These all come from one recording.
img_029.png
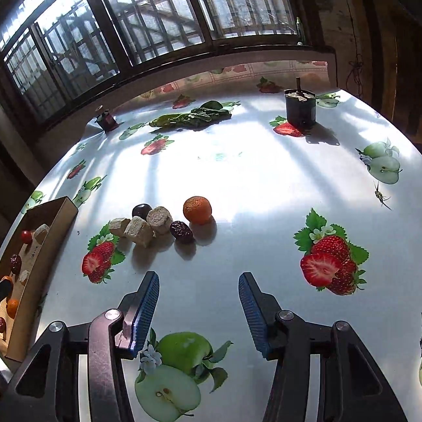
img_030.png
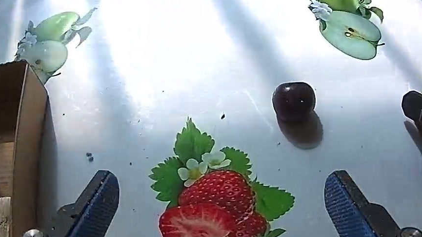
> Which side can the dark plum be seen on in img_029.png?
left
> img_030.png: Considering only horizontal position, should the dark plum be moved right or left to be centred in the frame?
left
